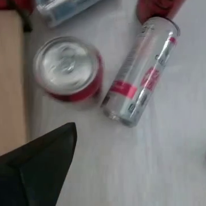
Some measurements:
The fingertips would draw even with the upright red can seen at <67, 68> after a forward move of 7.0 cm.
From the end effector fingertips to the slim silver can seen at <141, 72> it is 14.4 cm.
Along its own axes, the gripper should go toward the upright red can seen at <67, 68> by 6.3 cm to the left and 2.6 cm up.
